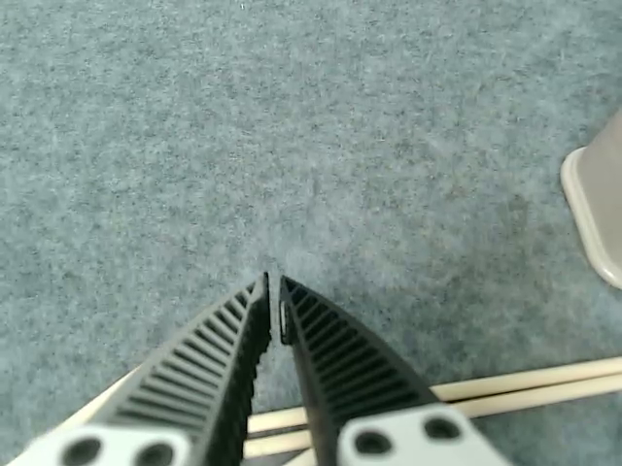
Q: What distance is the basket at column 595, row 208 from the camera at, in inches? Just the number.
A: 7.3
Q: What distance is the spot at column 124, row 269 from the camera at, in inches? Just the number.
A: 7.6
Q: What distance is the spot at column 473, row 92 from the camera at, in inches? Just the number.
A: 8.9
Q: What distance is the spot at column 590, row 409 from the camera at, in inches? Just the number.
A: 6.3
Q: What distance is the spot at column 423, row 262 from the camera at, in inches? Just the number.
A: 7.4
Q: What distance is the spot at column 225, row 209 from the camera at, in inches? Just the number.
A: 8.0
